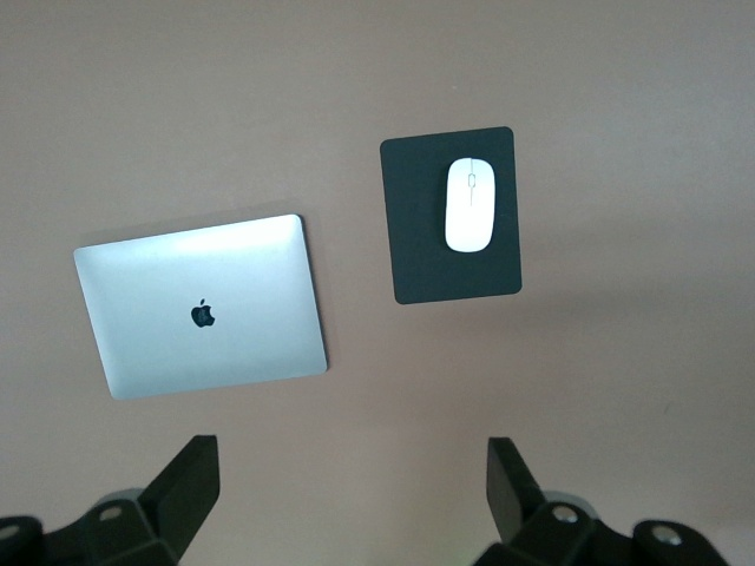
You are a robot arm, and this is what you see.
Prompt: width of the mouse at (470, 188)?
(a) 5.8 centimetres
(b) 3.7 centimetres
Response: a

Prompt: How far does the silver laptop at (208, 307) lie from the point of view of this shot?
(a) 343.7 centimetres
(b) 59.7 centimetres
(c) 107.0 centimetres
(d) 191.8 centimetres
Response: b

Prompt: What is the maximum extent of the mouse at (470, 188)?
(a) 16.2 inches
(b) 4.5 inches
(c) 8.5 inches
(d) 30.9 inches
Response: b

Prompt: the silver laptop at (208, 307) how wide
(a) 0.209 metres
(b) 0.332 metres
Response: a

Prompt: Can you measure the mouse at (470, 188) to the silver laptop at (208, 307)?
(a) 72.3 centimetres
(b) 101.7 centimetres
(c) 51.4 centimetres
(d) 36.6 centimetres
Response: d

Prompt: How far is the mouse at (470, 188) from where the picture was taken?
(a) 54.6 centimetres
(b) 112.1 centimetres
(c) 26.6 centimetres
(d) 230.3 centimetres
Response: a

